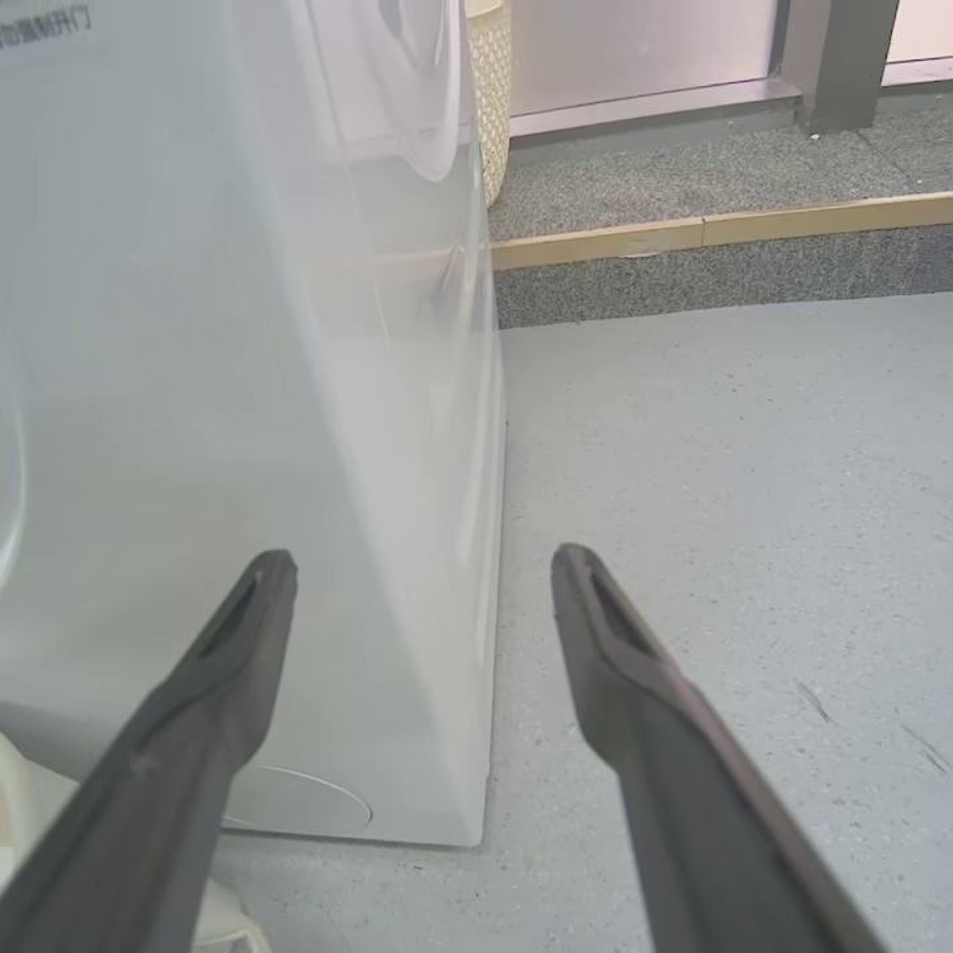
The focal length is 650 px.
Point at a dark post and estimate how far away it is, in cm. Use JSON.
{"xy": [835, 60], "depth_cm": 79.2}
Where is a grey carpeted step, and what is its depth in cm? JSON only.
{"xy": [904, 131], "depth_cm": 79.6}
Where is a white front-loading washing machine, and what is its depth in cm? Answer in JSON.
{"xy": [175, 399], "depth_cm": 15.7}
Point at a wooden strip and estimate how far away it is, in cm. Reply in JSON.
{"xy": [904, 209], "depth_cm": 68.7}
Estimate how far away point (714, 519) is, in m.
0.563
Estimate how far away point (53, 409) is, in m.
0.163
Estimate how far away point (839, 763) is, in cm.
40.3
